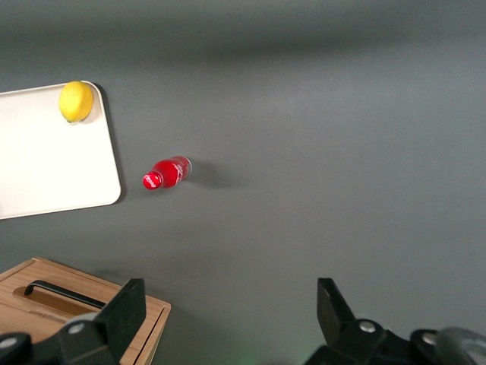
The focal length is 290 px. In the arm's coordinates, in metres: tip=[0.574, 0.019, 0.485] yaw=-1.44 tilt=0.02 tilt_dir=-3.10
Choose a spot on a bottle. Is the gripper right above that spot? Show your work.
Bottle: pixel (167, 174)
Spot straight below the gripper: (243, 172)
Gap right in the picture ≈ -0.123 m
Gap up in the picture ≈ 0.019 m
Picture right, in the arm's axes = (cos(yaw), sin(yaw)) = (cos(-1.44), sin(-1.44)) = (0.130, -0.991)
Picture up, in the arm's axes = (-sin(yaw), cos(yaw)) = (0.991, 0.130)
Move = gap right × picture right + gap up × picture up = -0.123 × (0.130, -0.991) + 0.019 × (0.991, 0.130) = (0.003, 0.124) m
Target = tip + move = (0.574, 0.019) + (0.003, 0.124) = (0.577, 0.143) m
Length of the move = √(0.003² + 0.124²) = 0.124 m
Lined up (within 0.02 m)? 0.124 ≥ 0.02, so no
